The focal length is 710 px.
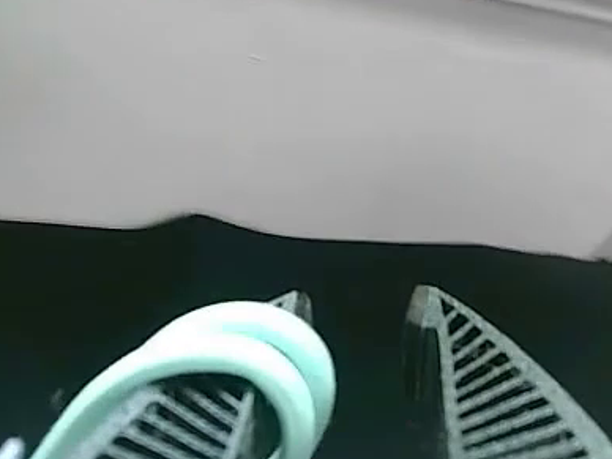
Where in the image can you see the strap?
(240, 338)

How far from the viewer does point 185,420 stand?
0.102 metres

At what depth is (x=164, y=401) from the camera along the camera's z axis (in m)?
0.104

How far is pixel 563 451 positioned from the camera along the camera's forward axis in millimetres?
92

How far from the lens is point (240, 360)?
109 millimetres

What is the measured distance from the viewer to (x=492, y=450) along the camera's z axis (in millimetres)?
93

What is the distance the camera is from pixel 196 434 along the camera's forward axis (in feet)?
0.328
